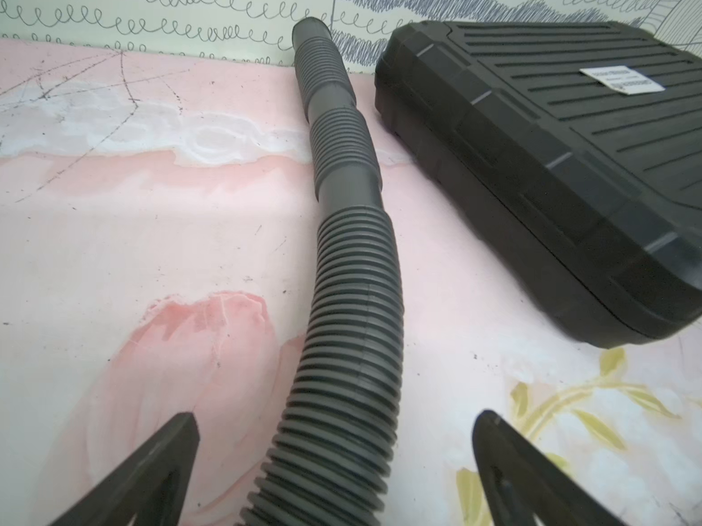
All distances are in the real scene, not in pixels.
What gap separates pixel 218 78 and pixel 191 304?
0.242 meters

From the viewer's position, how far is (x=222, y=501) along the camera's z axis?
0.395 feet

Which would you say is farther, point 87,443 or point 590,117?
point 590,117

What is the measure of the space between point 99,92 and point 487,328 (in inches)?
14.08

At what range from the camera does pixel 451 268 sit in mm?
214

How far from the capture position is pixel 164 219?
0.191 m

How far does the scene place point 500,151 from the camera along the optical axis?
0.195 meters

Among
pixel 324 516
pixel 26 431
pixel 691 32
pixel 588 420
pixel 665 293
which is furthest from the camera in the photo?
pixel 691 32

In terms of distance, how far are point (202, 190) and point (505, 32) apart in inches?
11.77

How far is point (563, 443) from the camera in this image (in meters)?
0.163

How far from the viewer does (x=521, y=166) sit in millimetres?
187

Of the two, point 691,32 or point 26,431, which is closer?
point 26,431

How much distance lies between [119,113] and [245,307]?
8.13 inches

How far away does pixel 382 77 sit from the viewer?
271 millimetres

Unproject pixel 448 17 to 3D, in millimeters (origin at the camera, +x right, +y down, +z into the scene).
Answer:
(117, -278, 367)

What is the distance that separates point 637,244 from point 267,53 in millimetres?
390

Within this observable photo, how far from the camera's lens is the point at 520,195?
0.621ft

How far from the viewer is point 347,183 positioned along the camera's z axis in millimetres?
181

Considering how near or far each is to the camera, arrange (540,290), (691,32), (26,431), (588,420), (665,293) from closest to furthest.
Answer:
(26,431) → (665,293) → (588,420) → (540,290) → (691,32)

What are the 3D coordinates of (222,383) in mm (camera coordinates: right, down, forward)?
(-63, 55, 145)

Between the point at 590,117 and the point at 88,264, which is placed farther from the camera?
the point at 590,117

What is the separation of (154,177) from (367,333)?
19.0 cm

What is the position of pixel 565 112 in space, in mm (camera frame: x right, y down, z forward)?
(139, -92, 203)
